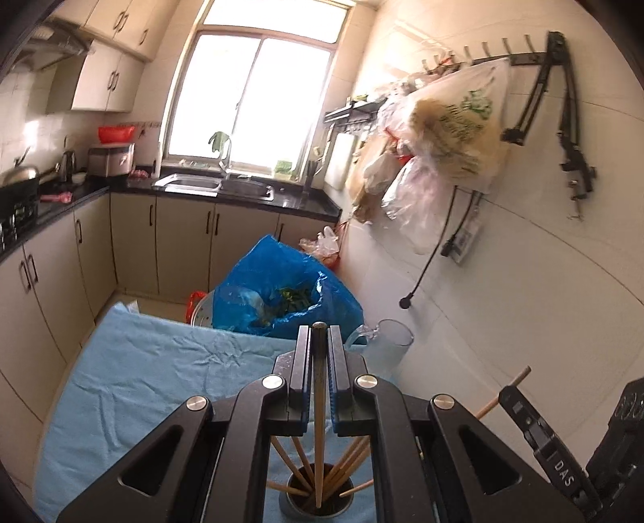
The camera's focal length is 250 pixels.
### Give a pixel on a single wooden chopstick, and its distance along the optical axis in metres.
(319, 423), 0.11 metres

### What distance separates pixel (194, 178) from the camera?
1.46 metres

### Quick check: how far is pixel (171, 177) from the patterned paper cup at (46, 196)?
I can't tell, because I don't see any patterned paper cup.

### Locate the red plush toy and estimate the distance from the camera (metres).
I'd need a view that shows the red plush toy, and this one doesn't.

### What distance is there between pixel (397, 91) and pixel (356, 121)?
0.73 metres

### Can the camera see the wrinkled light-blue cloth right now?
yes

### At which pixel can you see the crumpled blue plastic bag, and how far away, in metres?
(274, 298), 0.81 metres

